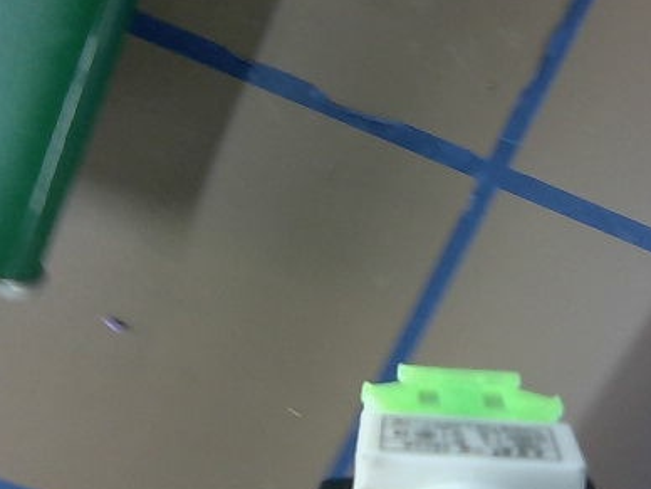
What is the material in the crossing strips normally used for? Masking or marking lines
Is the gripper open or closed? Can't tell from this view
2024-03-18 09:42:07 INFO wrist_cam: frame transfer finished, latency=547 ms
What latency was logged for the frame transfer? The logged latency was 547 ms.
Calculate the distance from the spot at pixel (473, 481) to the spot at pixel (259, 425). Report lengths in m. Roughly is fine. 0.26
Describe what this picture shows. A slightly blurry close view shows a brownish surface crossed by blue tape lines, with a dark green object at the upper left and a white part topped with bright lime green at the bottom.
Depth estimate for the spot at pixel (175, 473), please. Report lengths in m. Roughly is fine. 0.39
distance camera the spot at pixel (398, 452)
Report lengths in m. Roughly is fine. 0.14
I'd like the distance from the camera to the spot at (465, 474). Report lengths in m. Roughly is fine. 0.13
